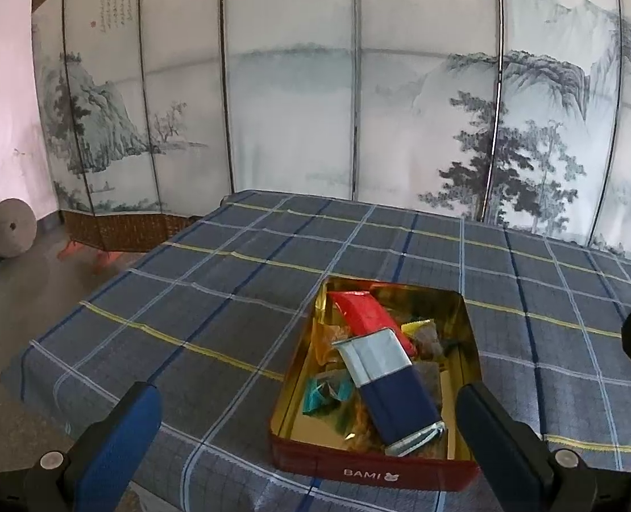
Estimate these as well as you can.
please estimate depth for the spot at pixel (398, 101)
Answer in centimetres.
Approx. 109.5 cm.
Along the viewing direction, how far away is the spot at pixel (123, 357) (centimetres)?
Approx. 36.0 cm.
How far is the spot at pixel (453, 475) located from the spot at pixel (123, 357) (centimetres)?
Approx. 37.1 cm.
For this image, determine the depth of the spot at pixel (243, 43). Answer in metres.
Approx. 1.123 m.
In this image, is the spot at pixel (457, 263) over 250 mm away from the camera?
Yes.
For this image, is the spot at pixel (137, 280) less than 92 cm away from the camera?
Yes.
